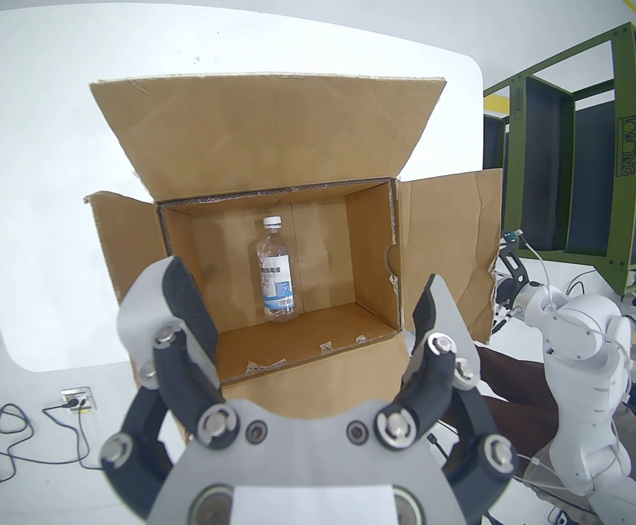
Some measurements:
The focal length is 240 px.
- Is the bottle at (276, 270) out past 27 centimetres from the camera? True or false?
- True
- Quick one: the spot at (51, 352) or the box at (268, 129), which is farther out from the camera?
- The spot at (51, 352)
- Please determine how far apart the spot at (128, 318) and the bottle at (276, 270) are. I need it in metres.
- 0.285 metres
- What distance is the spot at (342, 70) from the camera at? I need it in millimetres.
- 442 millimetres
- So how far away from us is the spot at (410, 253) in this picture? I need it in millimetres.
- 347 millimetres
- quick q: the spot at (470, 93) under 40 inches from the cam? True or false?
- True
